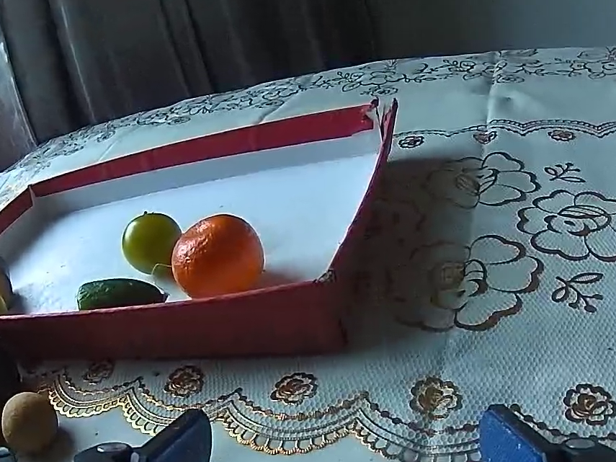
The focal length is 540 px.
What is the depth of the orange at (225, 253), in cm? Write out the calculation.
True size ≈ 4.3 cm
Edge pixels: (171, 261), (262, 248)
Size in pixels = √((262 - 171)² + (261 - 248)²) = 92 px
Distance = focal length · true size / size in pixels = 540 · 4.3 / 92 = 25.2 cm
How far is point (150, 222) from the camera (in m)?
0.282
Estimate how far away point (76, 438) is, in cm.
20.3
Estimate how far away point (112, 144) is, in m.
0.567
